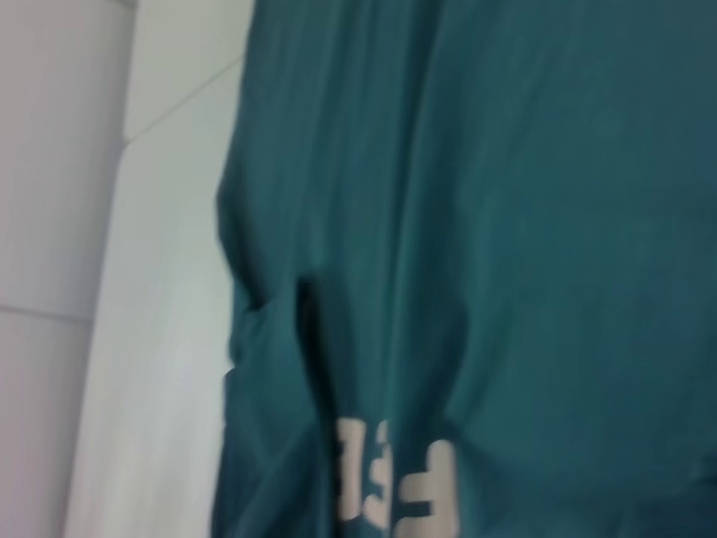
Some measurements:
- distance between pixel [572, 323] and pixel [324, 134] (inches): 9.9
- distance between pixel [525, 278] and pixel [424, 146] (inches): 3.9
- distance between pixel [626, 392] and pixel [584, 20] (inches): 6.6
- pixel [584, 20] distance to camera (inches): 14.1
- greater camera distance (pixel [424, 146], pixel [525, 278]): pixel [424, 146]
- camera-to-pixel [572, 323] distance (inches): 12.9
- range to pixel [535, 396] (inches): 13.3
